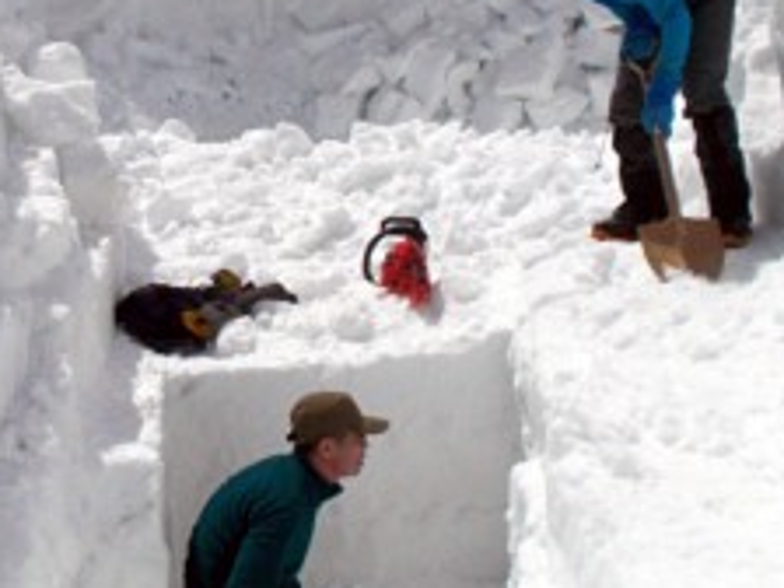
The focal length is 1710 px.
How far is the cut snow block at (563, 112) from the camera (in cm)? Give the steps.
Edges: (529, 120), (591, 102)
True size: about 35.4 cm
Size in the image = sqrt((591 - 529)^2 + (120 - 102)^2) = 65 px
Depth = focal length * true size / size in the image = 1710 * 35.4 / 65 = 931.3 cm
